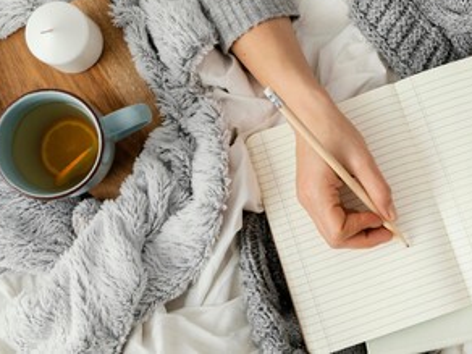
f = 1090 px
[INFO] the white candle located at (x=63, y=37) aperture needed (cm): 6
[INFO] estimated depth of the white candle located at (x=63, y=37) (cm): 88
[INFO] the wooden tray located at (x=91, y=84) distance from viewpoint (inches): 36
